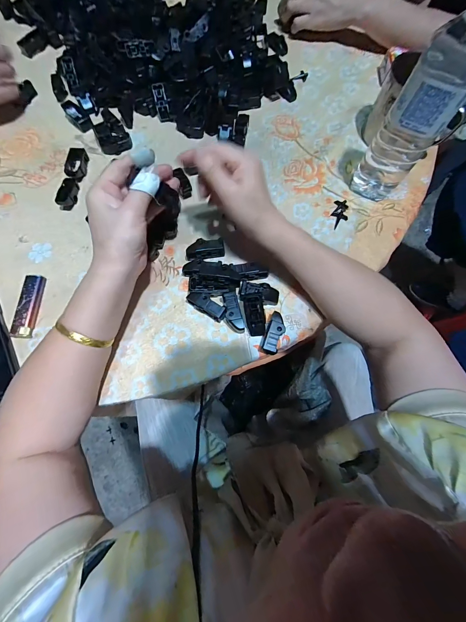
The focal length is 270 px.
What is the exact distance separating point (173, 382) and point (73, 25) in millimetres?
611

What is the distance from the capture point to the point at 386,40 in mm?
540

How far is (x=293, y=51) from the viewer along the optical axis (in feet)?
1.611

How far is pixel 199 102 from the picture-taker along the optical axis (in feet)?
1.374

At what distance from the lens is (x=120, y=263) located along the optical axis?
0.251 meters

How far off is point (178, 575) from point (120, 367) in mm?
199

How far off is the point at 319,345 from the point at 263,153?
0.361 meters

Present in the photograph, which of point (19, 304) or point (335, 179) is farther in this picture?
point (335, 179)

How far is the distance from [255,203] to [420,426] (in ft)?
0.834

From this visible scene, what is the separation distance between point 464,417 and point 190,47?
61.5cm

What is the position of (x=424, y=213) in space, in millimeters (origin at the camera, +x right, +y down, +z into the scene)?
(978, -499, 1372)

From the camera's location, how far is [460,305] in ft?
2.983

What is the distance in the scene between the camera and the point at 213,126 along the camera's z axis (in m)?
0.421

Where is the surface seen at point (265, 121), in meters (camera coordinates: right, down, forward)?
(0.053, -0.310, 0.438)

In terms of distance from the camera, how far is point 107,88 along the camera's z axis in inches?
16.83

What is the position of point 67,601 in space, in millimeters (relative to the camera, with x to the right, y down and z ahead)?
(-93, 163, 151)

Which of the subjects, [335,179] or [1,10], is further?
[1,10]

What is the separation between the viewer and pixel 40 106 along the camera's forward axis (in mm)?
446

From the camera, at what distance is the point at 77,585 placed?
15.7 cm

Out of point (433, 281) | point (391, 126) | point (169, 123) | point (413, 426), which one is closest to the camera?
point (413, 426)

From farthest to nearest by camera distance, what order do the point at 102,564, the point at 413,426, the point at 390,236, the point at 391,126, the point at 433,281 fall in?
1. the point at 433,281
2. the point at 390,236
3. the point at 391,126
4. the point at 413,426
5. the point at 102,564

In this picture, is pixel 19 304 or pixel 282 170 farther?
pixel 282 170

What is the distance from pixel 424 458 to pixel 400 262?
117.1 cm
